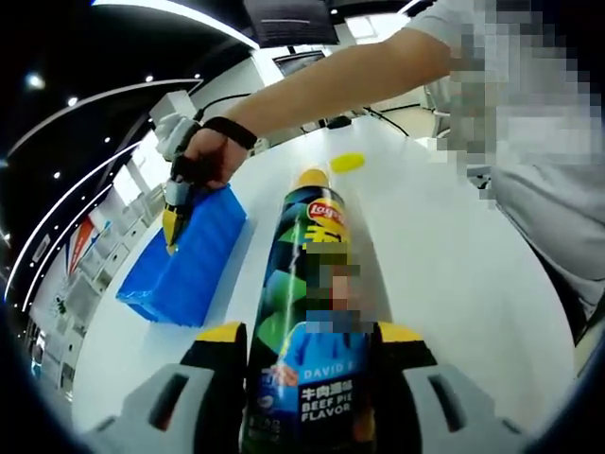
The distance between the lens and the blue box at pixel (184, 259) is 191 millimetres.
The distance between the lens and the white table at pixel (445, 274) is 133 millimetres.
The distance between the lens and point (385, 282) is 155 millimetres.
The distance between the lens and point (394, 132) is 420 millimetres.
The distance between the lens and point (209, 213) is 251 millimetres.
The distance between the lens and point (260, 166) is 610 millimetres.
